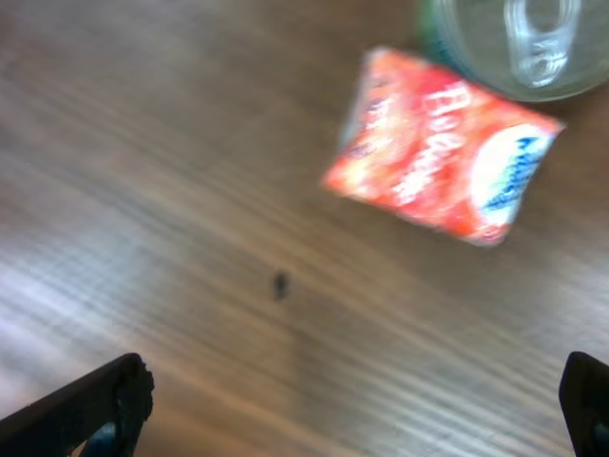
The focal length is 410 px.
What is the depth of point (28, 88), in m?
0.16
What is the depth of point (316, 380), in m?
0.20
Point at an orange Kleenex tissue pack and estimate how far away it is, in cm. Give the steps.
Position in the image: (444, 150)
Endpoints: (353, 116), (527, 181)
Size in pixels = sqrt((527 - 353)^2 + (181 - 116)^2) = 186 px
Physical size: about 6.4 cm
Distance = focal length * physical size / size in pixels = 410 * 6.4 / 186 = 14.1 cm
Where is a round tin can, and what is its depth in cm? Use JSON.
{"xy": [539, 48], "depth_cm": 13.6}
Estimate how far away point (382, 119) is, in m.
0.14
